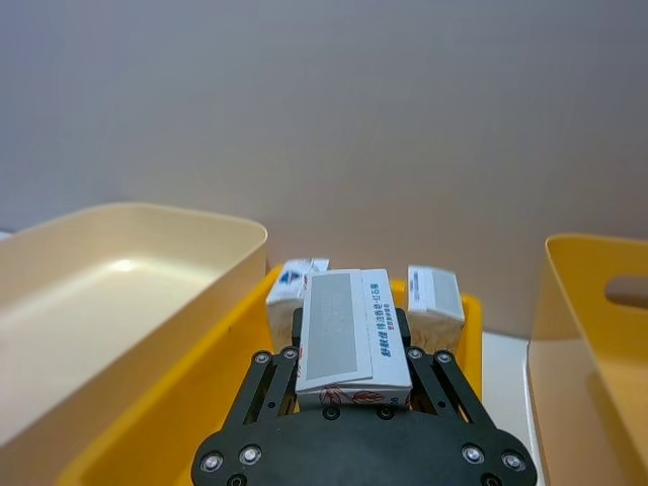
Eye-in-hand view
How wide does the hand have to open to take the white carton at (x=351, y=353)?
1. 2.3 inches
2. 1.4 inches
3. 3.9 inches
Answer: 2. 1.4 inches
What's the distance between the white carton at (x=351, y=353) and the yellow plastic tray at (x=147, y=448)?
1. 3.8 inches
2. 6.0 inches
Answer: 2. 6.0 inches
Is the yellow plastic tray at (x=147, y=448) nearer the camera than the white carton at (x=351, y=353), or is it the reverse?
1. the yellow plastic tray
2. the white carton
Answer: 2. the white carton
